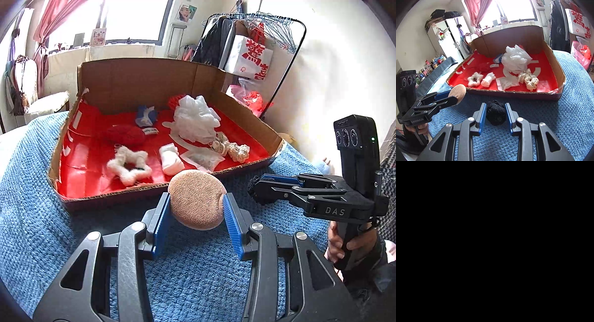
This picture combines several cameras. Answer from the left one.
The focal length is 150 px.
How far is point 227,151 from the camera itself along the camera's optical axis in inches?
10.93

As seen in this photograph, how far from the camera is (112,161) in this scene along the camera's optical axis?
18.7 cm

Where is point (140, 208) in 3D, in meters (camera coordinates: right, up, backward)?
(-0.067, -0.060, -0.169)

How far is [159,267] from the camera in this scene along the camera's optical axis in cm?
12.3

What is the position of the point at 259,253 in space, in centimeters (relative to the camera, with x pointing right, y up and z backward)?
(2.9, -4.4, -5.7)

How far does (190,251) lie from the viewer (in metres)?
0.145

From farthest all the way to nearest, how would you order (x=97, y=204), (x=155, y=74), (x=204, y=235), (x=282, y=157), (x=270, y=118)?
(x=270, y=118)
(x=282, y=157)
(x=155, y=74)
(x=204, y=235)
(x=97, y=204)

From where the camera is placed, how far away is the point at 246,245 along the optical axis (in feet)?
0.222

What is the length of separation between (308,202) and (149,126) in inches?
11.57

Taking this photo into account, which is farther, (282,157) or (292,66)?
(292,66)

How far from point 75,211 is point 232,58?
1208 millimetres

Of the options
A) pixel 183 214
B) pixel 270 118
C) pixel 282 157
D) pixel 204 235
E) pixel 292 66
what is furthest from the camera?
pixel 270 118

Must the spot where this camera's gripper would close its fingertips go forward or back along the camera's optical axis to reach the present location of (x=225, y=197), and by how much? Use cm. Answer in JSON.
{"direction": "back", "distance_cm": 1.9}

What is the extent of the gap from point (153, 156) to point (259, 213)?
0.613 feet

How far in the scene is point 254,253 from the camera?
6.3cm

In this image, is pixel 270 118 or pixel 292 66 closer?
pixel 292 66

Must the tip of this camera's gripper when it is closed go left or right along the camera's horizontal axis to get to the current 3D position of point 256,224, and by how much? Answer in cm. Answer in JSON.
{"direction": "right", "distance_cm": 3.5}

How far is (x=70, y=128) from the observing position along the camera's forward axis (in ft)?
0.571

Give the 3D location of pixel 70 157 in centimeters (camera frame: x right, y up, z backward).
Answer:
(-17.5, 0.1, -15.9)

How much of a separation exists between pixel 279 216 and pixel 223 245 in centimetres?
11.1

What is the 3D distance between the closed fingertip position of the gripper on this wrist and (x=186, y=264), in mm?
77

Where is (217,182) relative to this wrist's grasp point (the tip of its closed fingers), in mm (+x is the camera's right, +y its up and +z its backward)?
(18, 14, -3)

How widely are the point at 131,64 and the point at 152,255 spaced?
0.344 metres

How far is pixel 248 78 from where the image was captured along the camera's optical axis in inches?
41.16

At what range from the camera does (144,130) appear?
26.7 centimetres

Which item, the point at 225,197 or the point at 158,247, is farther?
the point at 225,197

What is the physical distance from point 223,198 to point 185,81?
1.096 ft
